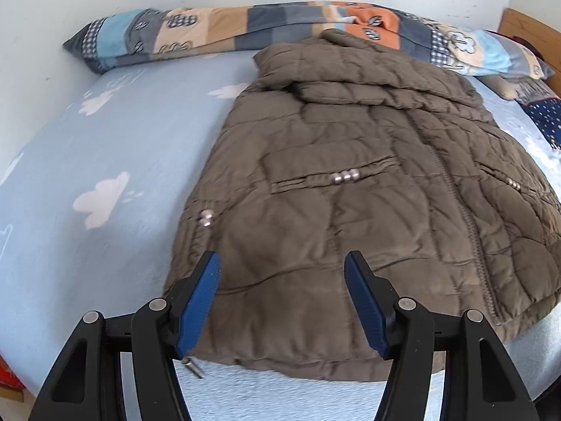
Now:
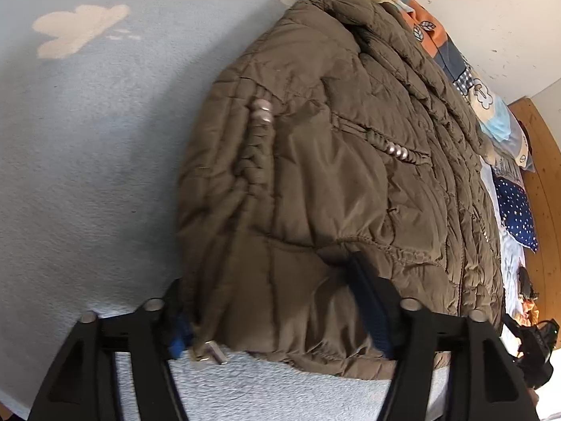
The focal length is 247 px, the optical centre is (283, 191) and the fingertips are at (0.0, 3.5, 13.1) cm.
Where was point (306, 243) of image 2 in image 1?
[246, 287]
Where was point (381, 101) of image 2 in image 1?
[320, 142]
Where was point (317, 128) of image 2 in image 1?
[242, 208]
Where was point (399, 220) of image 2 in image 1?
[346, 237]
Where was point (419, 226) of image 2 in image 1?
[372, 233]
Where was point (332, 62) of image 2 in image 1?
[264, 141]
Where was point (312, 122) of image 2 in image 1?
[239, 206]
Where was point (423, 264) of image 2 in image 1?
[389, 264]
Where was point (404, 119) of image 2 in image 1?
[350, 142]
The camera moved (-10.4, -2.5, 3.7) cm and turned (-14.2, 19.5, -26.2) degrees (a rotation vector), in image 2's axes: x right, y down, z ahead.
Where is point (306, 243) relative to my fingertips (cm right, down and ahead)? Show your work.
In image 1: (246, 287)
Lens distortion: small
Without the rotation = (246, 287) rotated by (14.2, -19.5, 26.2) degrees = (129, 184)
Parallax in x = 129 − 306 = -177 px
Pixels from centre = 129 − 283 = -154 px
Depth = (focal length × move right − pixels from centre × move ahead) / parallax = (247 × (-10.4) − (-154) × 3.7) / (-177) = (-2568.8 − (-569.8)) / (-177) = -1999 / (-177) = 11.3 cm
Right of the camera = (x − centre x) × depth / focal length = (306 − 283) × 11.3 / 247 = 1.1 cm
Down from the camera = (y − centre y) × depth / focal length = (243 − 191) × 11.3 / 247 = 2.4 cm
Offset = (right, down, depth) − fingertips = (1.1, 2.4, 11.3) − (0.0, 3.5, 13.1) = (1.1, -1.1, -1.8) cm
If I closed now, would that point be between the fingertips? maybe
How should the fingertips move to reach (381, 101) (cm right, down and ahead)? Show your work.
In image 1: (320, 142)
Lens distortion: too large to triangulate
Estimated depth ≈ 20.7 cm
Right of the camera ≈ 9.2 cm
Down from the camera ≈ -8.4 cm
Offset = (right, down, depth) − fingertips = (9.2, -8.4, 20.7) − (0.0, 3.5, 13.1) = (9.2, -11.9, 7.6) cm
If I closed now, would that point be between the fingertips? no
